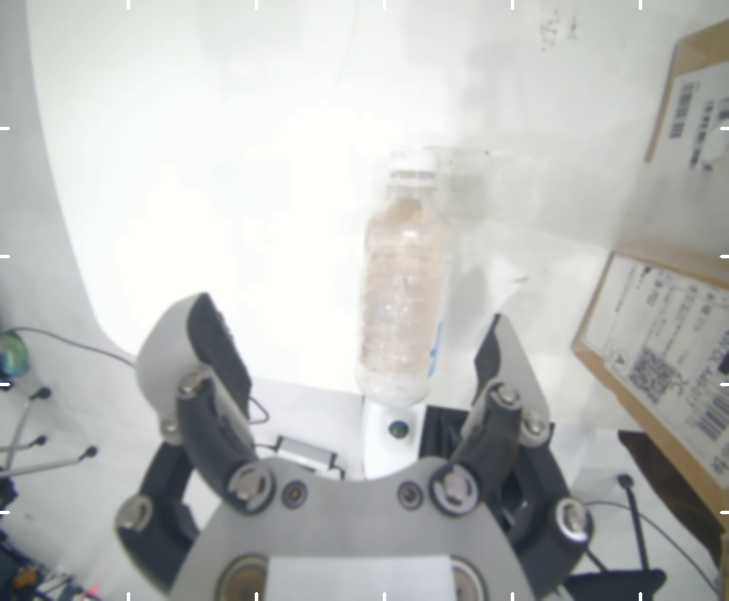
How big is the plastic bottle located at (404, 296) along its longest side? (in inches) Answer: Around 7.0 in long.
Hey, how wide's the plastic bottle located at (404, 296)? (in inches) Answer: Somewhere near 2.4 in.
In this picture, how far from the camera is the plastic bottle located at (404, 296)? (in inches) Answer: 7.1 in.
